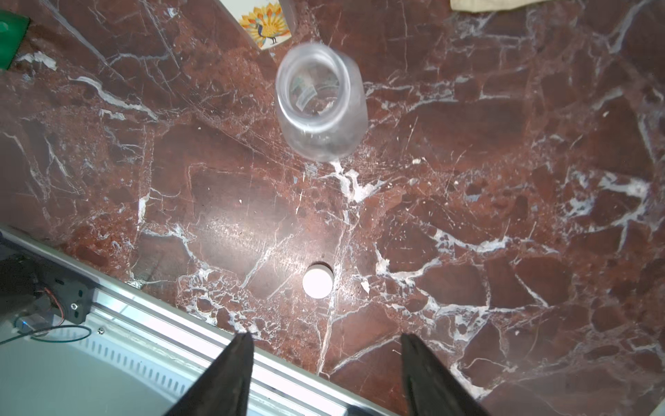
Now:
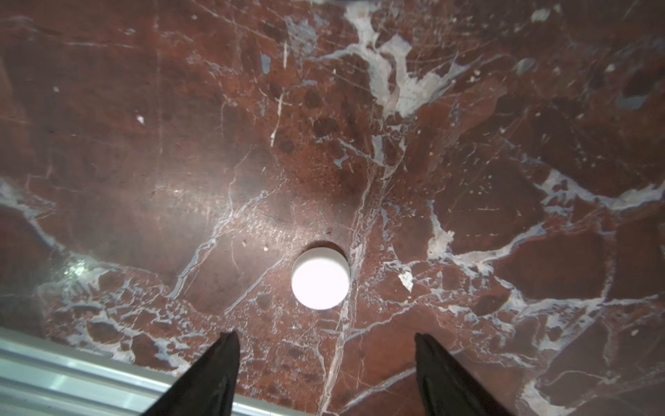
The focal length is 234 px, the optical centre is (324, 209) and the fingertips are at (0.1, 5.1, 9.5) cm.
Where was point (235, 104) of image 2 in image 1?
[281, 195]
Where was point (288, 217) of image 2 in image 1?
[302, 248]
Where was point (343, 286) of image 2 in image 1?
[330, 287]
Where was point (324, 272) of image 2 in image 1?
[319, 277]
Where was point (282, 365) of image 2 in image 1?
[296, 335]
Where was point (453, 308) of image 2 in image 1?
[394, 306]
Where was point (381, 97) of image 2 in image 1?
[346, 193]
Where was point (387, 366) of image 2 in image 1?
[358, 342]
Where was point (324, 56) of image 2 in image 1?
[320, 177]
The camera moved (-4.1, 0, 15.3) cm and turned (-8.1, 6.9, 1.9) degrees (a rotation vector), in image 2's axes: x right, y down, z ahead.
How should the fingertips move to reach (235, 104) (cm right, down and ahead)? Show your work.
In image 1: (281, 195)
Lens distortion: small
Corrected for the turn = (281, 195) rotated by (8.1, -6.9, -1.9) degrees = (249, 162)
Shift in y = 162 - 104 = 58 px
Pixels from centre = 162 - 209 = -47 px
Depth = (focal length × move down - pixels from centre × move ahead) / shift = (234 × 0 - (-47) × 15.3) / 58 = (0 - (-719.1)) / 58 = 719.1 / 58 = 12.4 cm
Right of the camera ≈ -4.7 cm
Down from the camera ≈ -5.2 cm
Offset = (right, down, depth) - fingertips = (-4.7, -5.2, 12.4) - (0.1, 5.1, 9.5) = (-4.8, -10.3, 2.9) cm
Between the fingers? no
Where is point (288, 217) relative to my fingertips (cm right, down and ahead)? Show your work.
In image 1: (302, 248)
Lens distortion: small, but non-square pixels can throw off triangulation
Depth ≈ 15.4 cm
Right of the camera = (x - centre x) × depth / focal length = (288 - 324) × 15.4 / 234 = -2.4 cm
Down from the camera = (y - centre y) × depth / focal length = (217 - 209) × 15.4 / 234 = 0.5 cm
Offset = (right, down, depth) - fingertips = (-2.4, 0.5, 15.4) - (0.1, 5.1, 9.5) = (-2.5, -4.6, 5.9) cm
Between the fingers? no
